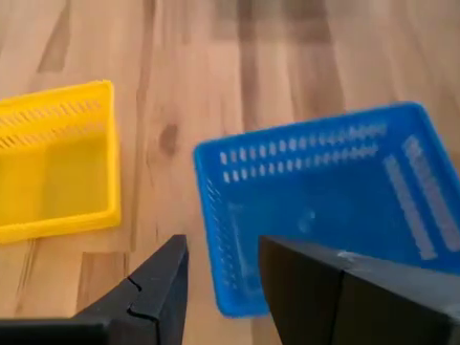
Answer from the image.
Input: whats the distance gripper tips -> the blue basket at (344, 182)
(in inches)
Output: It measures 7.4in.
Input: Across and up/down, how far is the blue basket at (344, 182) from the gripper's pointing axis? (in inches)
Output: The gripper should go 4.2in right and 1.3in down.
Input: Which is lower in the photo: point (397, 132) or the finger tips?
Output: In the photo, the finger tips appear lower than point (397, 132).
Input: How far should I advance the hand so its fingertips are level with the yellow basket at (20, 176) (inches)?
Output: Still 7.6in.
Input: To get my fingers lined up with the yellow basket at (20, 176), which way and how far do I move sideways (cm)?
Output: Roughly 16.8cm left.
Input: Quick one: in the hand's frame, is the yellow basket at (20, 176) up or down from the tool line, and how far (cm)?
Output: Move 4.0cm down.
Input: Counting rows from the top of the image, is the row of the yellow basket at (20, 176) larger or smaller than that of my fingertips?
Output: The row number is smaller for the yellow basket at (20, 176).
